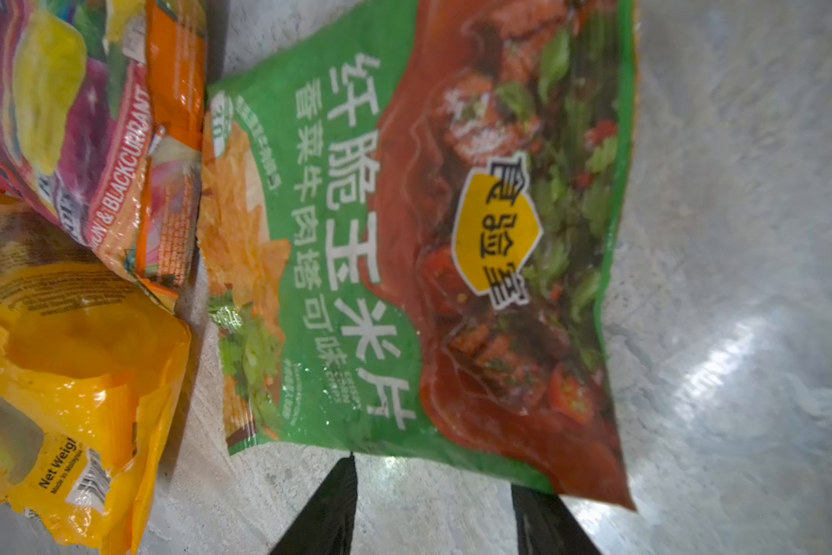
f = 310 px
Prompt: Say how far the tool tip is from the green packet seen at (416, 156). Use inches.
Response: Approximately 3.4 inches.

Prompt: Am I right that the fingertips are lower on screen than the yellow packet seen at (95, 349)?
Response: Yes.

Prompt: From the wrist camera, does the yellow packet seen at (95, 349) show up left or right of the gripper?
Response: Confirmed: left.

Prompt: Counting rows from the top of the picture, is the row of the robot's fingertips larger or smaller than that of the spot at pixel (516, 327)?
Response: The row number is larger for the robot's fingertips.

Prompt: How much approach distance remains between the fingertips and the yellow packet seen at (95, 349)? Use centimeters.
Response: 4.1 centimeters forward.

